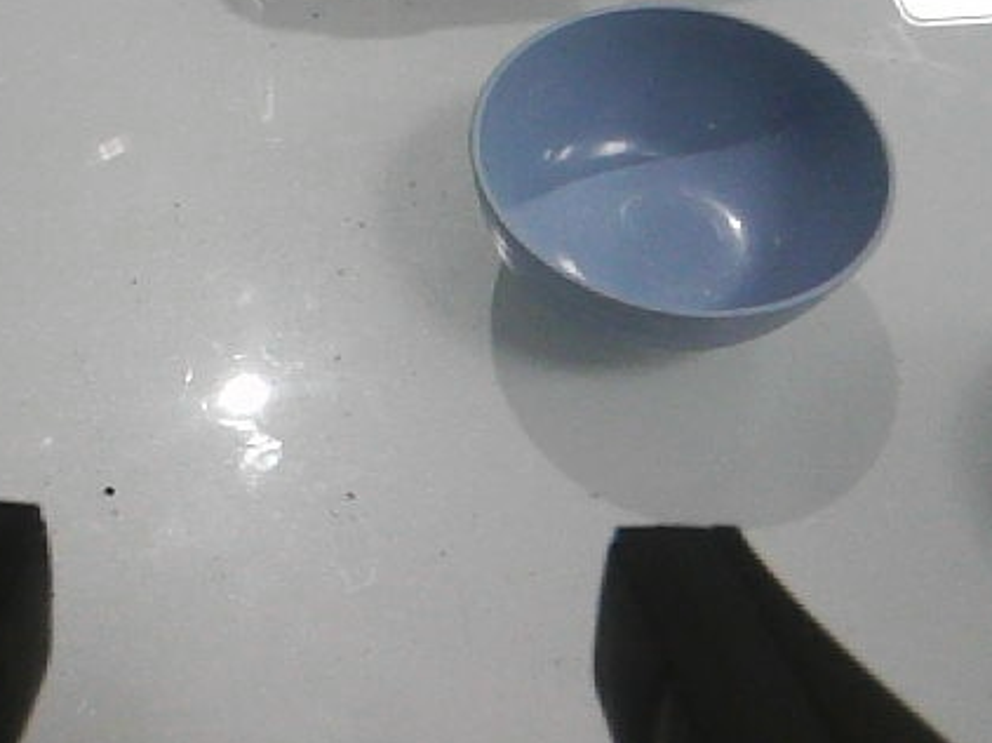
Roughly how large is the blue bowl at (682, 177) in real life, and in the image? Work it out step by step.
True span ~ 12.9 cm
Edge pixels: (478, 177), (889, 177)
Span in the image = 889 - 478 = 411 px
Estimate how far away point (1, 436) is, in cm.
38.4
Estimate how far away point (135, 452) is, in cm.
37.9
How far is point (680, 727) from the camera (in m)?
0.09
